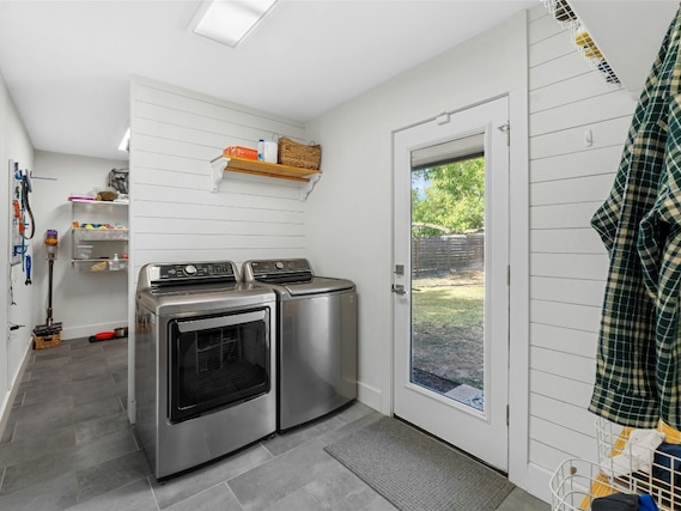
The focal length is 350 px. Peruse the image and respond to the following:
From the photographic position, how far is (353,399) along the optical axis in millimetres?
2783

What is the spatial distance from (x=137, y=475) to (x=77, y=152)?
4400 mm

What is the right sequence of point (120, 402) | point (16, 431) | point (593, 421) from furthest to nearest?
point (120, 402)
point (16, 431)
point (593, 421)

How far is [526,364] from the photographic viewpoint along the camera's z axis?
1.82 meters

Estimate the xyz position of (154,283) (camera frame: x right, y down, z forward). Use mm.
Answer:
(-1250, 185, 2353)

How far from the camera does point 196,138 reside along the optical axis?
275cm

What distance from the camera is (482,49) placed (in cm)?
201

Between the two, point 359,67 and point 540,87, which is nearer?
point 540,87

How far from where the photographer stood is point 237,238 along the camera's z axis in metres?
3.00

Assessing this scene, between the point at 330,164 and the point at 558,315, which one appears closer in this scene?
the point at 558,315

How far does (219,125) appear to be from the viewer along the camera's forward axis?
2879 mm

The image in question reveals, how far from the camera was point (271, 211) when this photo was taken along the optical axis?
3.20 metres

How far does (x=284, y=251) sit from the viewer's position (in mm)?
3272

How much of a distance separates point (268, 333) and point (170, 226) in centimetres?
114

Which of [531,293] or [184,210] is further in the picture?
[184,210]

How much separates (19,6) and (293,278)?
7.35 ft

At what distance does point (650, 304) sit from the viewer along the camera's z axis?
67 cm

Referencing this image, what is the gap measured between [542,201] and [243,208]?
89.2 inches

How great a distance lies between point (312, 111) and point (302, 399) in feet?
7.94

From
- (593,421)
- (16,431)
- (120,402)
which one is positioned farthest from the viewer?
(120,402)

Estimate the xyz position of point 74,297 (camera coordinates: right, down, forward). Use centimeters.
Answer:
(-360, 57, 474)

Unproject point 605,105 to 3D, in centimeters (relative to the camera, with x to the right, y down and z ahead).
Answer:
(120, -68, 156)

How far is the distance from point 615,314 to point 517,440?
1501 mm
